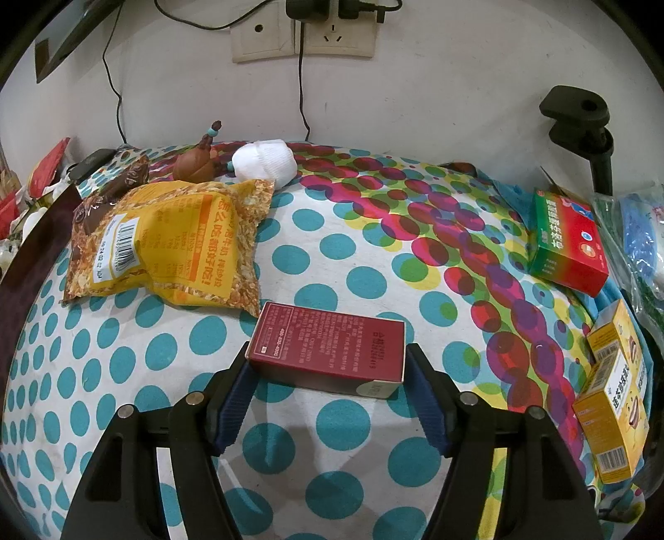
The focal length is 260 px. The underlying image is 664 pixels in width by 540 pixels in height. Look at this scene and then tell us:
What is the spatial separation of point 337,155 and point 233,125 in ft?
0.545

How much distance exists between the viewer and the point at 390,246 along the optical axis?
0.572ft

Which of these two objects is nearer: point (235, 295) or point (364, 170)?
point (235, 295)

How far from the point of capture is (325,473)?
89 millimetres

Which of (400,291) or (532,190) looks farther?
(532,190)

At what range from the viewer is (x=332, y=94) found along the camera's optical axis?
236 millimetres

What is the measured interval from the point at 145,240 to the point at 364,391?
0.133 m

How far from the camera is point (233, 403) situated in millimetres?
77

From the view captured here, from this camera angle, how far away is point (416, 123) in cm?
23.7

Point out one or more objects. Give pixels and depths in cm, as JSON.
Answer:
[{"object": "red box", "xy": [328, 347], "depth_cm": 9.9}]

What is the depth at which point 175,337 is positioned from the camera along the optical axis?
0.419 ft

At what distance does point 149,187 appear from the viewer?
0.135 metres

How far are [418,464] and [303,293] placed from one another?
11.2cm

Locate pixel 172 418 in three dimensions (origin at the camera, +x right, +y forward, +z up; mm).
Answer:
(-49, 60, -43)

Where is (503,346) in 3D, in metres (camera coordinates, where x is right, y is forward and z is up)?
(0.104, 0.125, -0.039)

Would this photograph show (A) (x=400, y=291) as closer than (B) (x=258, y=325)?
No

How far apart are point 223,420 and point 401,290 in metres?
0.120

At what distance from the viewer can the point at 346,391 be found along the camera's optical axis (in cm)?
10.7
